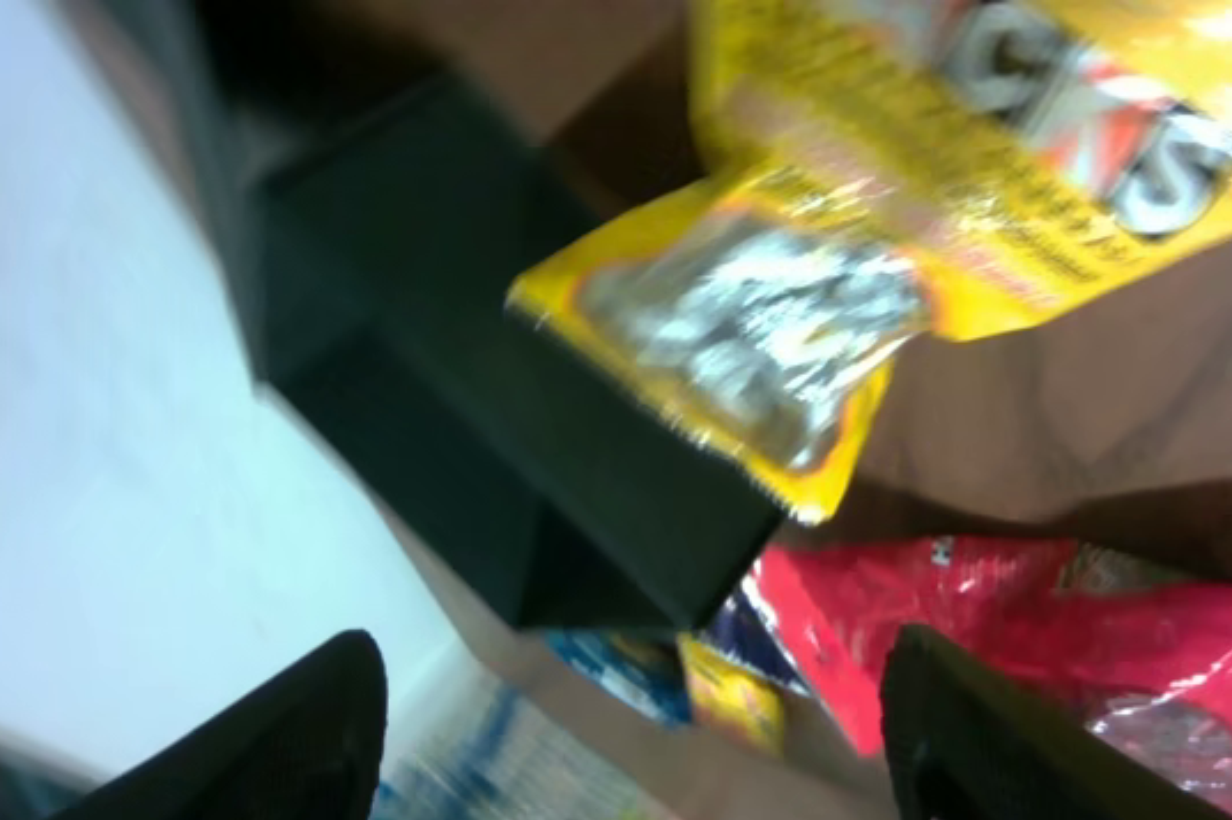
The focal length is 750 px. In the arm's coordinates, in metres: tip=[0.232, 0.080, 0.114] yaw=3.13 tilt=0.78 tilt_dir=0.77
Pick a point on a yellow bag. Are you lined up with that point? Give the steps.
Yellow bag: at (982, 152)
Going straight down, the gripper lands at: (917, 272)
Offset right in the image ≈ 0.002 m
Offset up in the image ≈ 0.024 m
Image right, in the arm's axes = (cos(yaw), sin(yaw)) = (cos(3.13), sin(3.13)) = (-1.000, 0.012)
Image up, in the arm's axes = (-sin(yaw), cos(yaw)) = (-0.012, -1.000)
Move = offset right × image right + offset up × image up = 0.002 × (-1.000, 0.012) + 0.024 × (-0.012, -1.000) = (-0.002, -0.024) m
Goal = tip + move = (0.232, 0.080) + (-0.002, -0.024) = (0.230, 0.056) m
Length of the move = √((-0.002)² + (-0.024)²) = 0.024 m
Lined up (within 0.02 m)? 0.024 ≥ 0.02, so no
